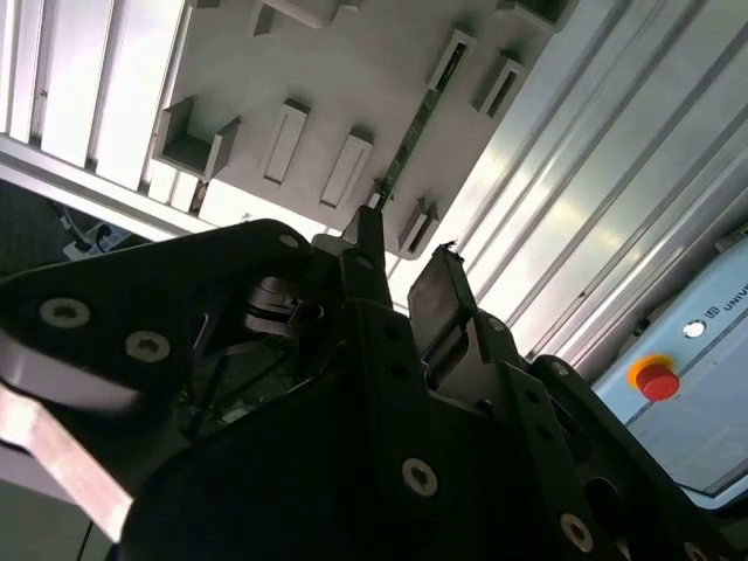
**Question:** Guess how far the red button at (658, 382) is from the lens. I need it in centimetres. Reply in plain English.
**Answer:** The red button at (658, 382) lies at roughly 36.2 cm from the camera.

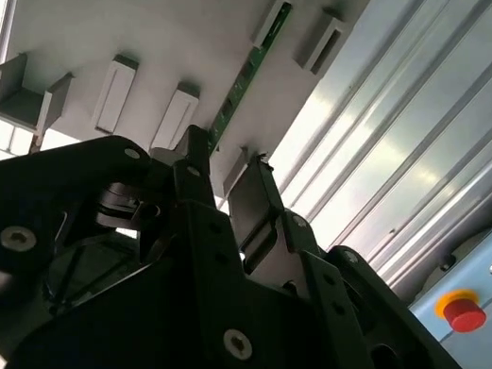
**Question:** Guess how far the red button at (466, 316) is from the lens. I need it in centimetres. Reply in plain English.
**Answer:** The red button at (466, 316) lies at roughly 31.1 cm from the camera.

